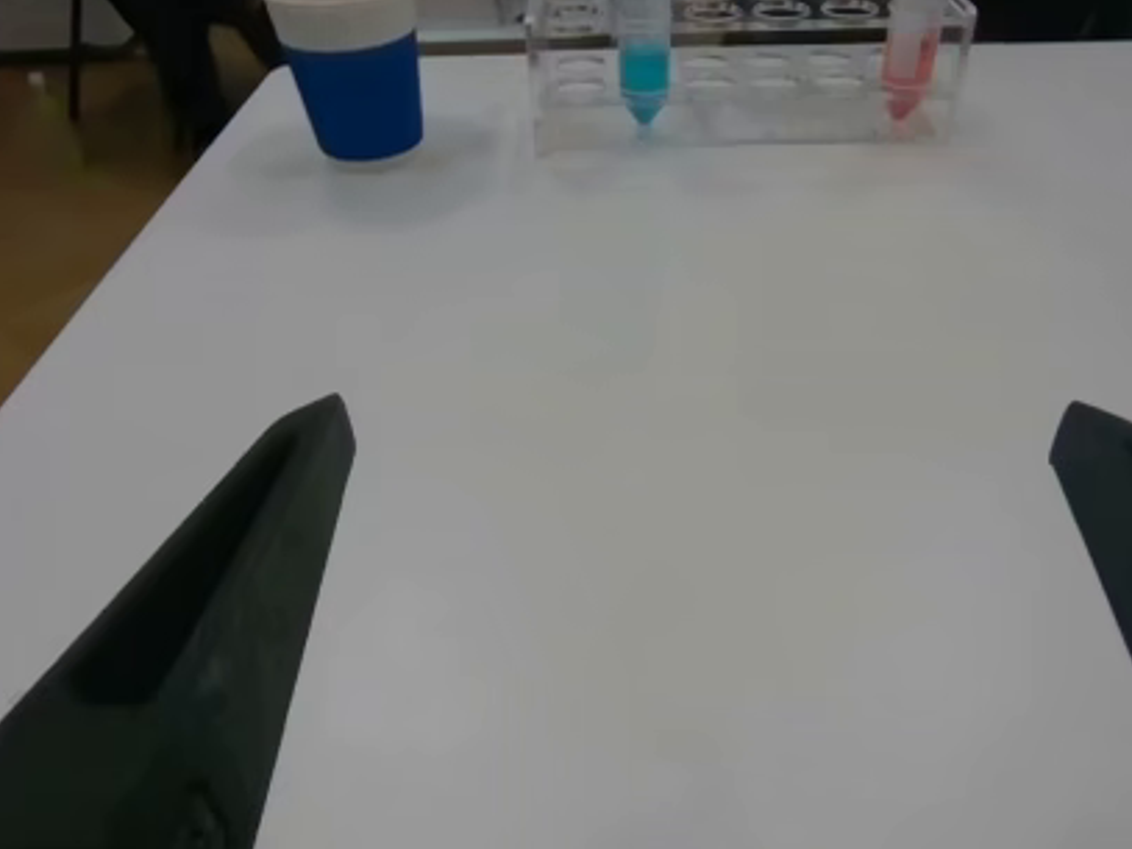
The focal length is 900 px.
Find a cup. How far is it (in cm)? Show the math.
Location: (354, 62)
Opposite edges: (293, 67), (417, 58)
Span in pixels = √((417 - 293)² + (67 - 58)²) = 124 px
Actual span ≈ 6.3 cm
Distance = focal length × actual span / span in pixels = 900 × 6.3 / 124 = 45.7 cm
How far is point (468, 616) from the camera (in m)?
0.277
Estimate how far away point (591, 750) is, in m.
0.245
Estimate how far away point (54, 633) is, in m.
0.277
